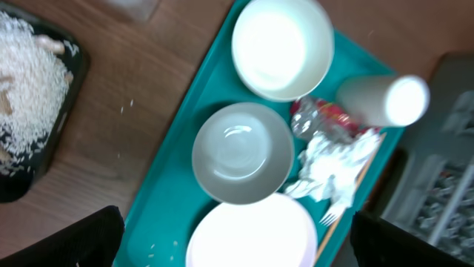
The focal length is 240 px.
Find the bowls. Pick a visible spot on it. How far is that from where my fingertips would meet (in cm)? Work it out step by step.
Where the fingertips would meet: pixel (235, 219), depth ≈ 9.5 cm
Bowls: pixel (243, 151), depth ≈ 32.1 cm
Ahead = object depth − fingertip depth = 32.1 − 9.5 = 22.6 cm
Right of the fingertips ≈ 0.8 cm
Down from the fingertips ≈ -1.0 cm
Distance = √(ahead² + right² + down²) = √(22.6² + 0.8² + (-1.0)²) = 22.6 cm
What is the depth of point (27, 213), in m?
0.284
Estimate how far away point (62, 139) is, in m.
0.279
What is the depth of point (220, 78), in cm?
30.4
